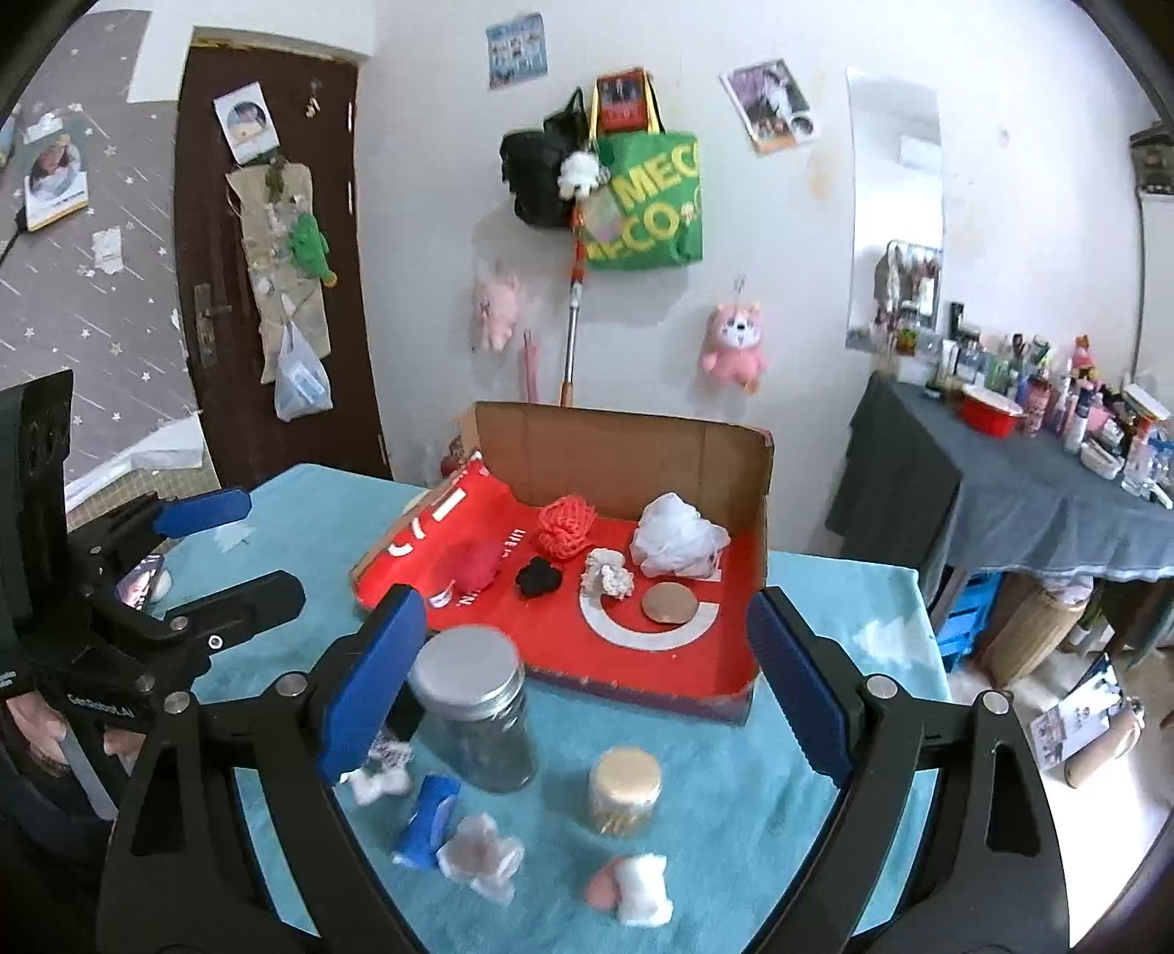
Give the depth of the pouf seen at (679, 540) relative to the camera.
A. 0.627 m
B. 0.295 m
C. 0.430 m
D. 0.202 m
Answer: C
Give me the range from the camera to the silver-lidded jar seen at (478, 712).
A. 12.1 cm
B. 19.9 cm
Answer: B
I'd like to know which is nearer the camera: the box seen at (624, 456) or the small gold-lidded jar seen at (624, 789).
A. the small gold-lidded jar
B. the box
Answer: A
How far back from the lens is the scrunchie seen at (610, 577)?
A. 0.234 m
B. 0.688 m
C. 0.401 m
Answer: C
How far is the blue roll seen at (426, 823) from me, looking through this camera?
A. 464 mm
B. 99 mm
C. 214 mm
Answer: C
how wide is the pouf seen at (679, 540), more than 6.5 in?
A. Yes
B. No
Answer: B
